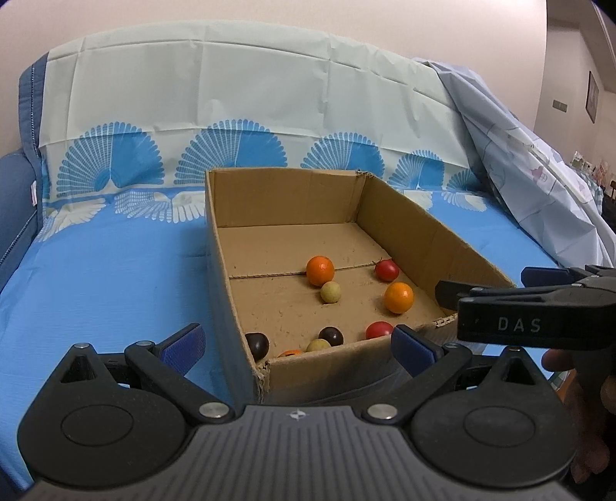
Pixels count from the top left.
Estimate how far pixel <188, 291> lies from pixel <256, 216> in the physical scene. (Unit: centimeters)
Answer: 17.5 centimeters.
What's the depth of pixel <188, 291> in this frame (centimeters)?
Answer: 37.8 centimeters.
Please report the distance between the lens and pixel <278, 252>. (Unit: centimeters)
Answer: 43.3 centimeters.
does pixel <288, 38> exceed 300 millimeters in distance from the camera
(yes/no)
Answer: Yes.
